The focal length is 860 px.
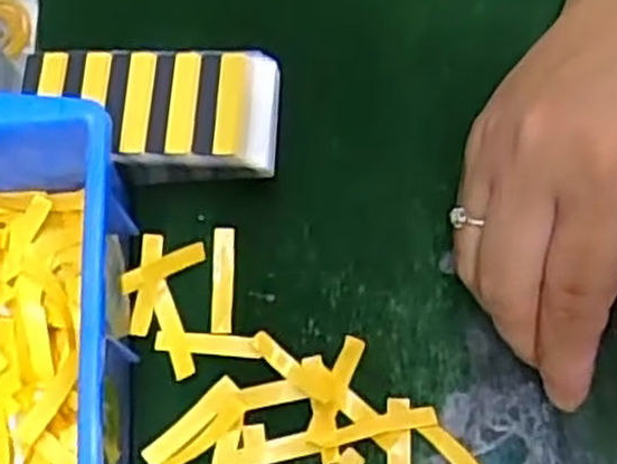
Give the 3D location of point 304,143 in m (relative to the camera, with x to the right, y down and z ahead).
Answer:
(-0.001, -0.034, 0.329)

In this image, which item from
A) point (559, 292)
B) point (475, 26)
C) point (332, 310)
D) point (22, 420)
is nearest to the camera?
point (559, 292)

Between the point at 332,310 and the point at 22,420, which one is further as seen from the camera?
the point at 332,310

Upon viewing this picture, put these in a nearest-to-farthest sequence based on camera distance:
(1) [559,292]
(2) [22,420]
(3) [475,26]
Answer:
(1) [559,292]
(2) [22,420]
(3) [475,26]

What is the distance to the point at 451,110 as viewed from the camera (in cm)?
33.5

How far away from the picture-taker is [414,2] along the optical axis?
13.83 inches

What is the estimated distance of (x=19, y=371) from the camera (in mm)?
279

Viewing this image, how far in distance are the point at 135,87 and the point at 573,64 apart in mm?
164

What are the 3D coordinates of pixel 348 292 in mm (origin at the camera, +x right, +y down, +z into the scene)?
(14, 22, 312)

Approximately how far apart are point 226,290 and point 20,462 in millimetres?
90

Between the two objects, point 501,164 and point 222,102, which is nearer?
point 501,164

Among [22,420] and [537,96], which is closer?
[537,96]

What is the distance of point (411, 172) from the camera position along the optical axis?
1.076 feet

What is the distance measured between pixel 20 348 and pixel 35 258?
0.032 m

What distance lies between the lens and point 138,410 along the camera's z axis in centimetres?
30.2

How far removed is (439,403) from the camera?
298 mm

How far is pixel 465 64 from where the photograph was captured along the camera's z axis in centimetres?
33.9

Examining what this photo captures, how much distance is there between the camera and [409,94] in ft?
1.118

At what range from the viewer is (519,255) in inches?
9.44

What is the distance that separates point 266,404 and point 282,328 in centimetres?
2.8

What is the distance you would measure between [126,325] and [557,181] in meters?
0.161

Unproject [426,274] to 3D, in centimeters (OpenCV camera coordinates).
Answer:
(4.3, 1.5, 31.3)

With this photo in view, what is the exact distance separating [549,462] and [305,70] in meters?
0.171
